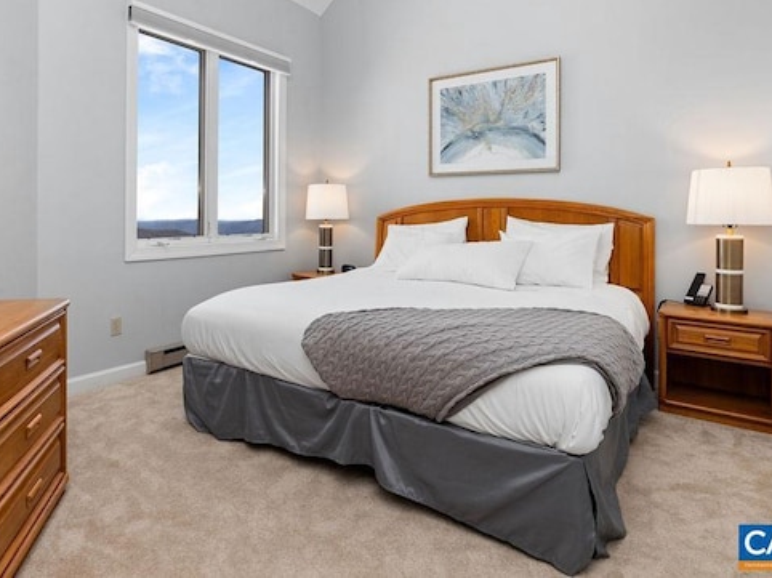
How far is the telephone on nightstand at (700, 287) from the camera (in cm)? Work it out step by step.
Edges: (703, 272), (695, 305)
True size: about 19.2 cm
Size in the image = sqrt((703 - 695)^2 + (305 - 272)^2) = 34 px
Focal length: about 550 px
Distance from the camera = focal length * true size / size in the image = 550 * 19.2 / 34 = 310.6 cm
